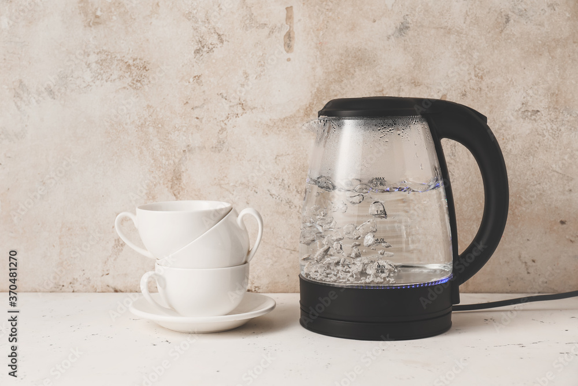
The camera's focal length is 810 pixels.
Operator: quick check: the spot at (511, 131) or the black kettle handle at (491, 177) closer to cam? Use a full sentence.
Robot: Between the spot at (511, 131) and the black kettle handle at (491, 177), the lens is nearest to the black kettle handle at (491, 177).
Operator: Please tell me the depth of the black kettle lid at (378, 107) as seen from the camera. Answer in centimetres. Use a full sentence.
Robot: The image puts the black kettle lid at (378, 107) at a depth of 78.4 centimeters.
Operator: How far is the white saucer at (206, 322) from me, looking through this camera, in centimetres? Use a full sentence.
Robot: The distance between the lens and the white saucer at (206, 322) is 79.1 centimeters.
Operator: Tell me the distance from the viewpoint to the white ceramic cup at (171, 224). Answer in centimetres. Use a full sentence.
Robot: The image puts the white ceramic cup at (171, 224) at a depth of 78.2 centimeters.
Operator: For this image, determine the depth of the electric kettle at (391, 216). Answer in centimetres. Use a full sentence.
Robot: The camera's distance to the electric kettle at (391, 216) comes out to 79.5 centimeters.
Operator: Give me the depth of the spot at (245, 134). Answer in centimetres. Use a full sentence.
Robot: Seen from the camera, the spot at (245, 134) lies at a depth of 97.5 centimeters.
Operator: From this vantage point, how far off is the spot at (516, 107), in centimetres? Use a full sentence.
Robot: The camera sees the spot at (516, 107) at a depth of 95.7 centimeters.
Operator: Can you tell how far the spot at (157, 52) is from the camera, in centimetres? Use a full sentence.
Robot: The spot at (157, 52) lies at roughly 97.0 centimeters from the camera.
